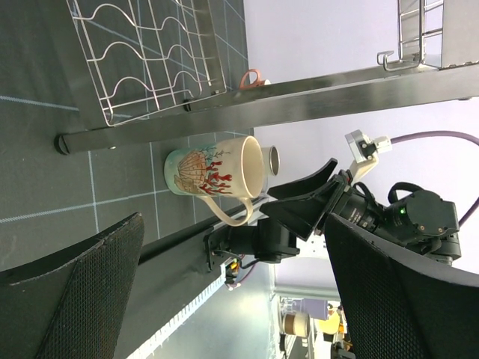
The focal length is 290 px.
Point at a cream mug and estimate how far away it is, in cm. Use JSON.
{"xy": [225, 168], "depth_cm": 40.8}
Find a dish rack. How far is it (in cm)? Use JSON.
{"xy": [153, 63], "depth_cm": 44.9}
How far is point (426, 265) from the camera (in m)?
0.079
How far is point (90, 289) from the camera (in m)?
0.089
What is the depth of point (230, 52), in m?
0.722
